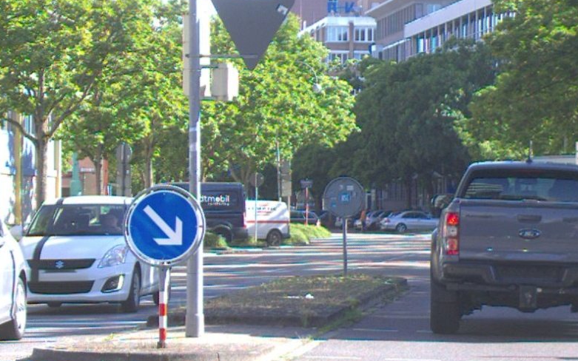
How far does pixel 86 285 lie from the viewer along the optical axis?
31773mm

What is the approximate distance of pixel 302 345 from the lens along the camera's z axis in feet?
79.0

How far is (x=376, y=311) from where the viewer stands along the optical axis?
30238 millimetres

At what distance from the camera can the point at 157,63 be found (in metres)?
74.9
